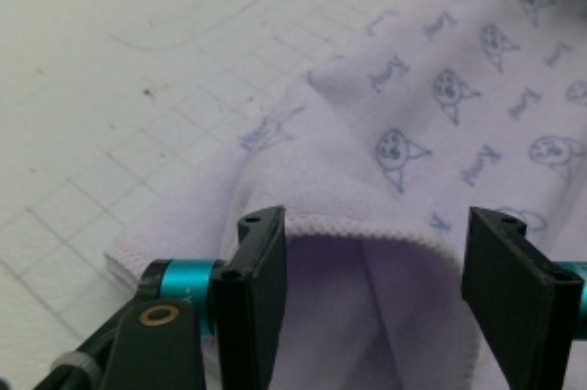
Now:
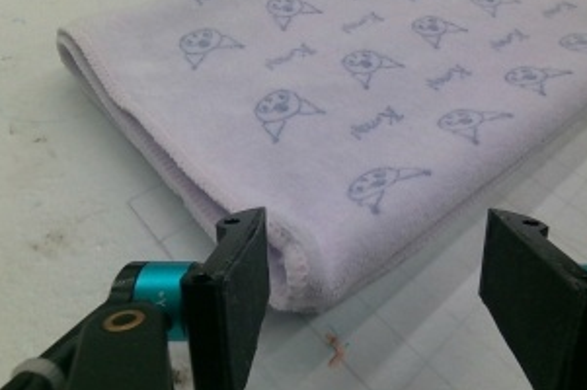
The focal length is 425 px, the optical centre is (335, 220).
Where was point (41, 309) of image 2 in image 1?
out of view
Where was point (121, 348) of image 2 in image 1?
on the gripper
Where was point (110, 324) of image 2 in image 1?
on the gripper
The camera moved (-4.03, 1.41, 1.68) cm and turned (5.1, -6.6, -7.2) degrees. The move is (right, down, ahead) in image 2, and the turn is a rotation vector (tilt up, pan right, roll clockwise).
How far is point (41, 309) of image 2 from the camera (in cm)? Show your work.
Match in image 1: out of view, so can't triangulate
Depth by eye ≈ 13.7 cm
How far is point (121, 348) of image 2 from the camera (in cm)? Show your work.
Match in image 1: it moves with the camera, so can't triangulate
Depth by eye ≈ 6.1 cm
